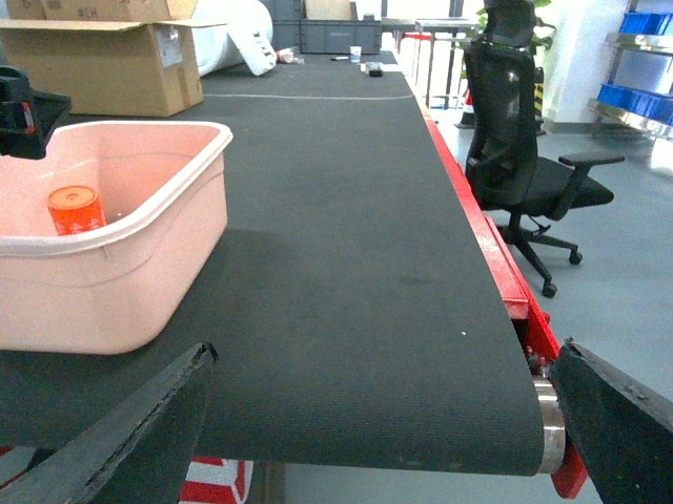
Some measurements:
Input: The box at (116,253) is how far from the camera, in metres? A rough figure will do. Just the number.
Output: 0.33
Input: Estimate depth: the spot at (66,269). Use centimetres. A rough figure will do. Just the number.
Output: 32
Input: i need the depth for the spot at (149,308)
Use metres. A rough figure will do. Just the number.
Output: 0.38
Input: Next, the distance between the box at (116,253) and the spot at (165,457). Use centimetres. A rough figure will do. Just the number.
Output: 29
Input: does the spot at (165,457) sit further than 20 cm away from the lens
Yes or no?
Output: no
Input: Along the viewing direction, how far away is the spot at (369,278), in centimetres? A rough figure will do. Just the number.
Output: 52
